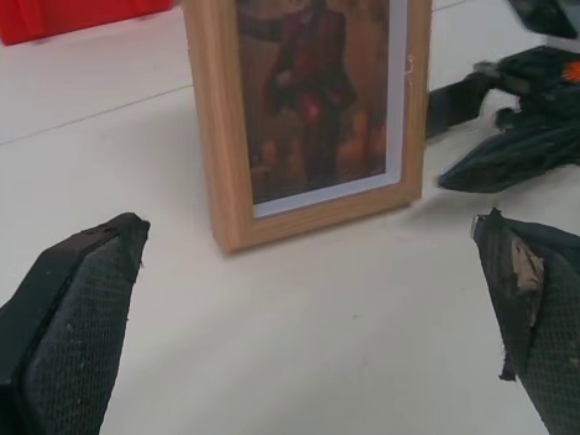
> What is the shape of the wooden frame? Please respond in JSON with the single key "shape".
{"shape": "rectangular"}
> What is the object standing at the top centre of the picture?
A framed picture
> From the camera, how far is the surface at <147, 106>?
Roughly 332 mm
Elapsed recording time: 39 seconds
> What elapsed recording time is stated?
39 seconds
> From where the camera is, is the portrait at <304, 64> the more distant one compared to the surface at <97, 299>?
Yep
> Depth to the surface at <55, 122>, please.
Roughly 310 mm
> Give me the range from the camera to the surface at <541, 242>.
Roughly 82 mm
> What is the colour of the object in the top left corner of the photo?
The object in the top left corner is red.
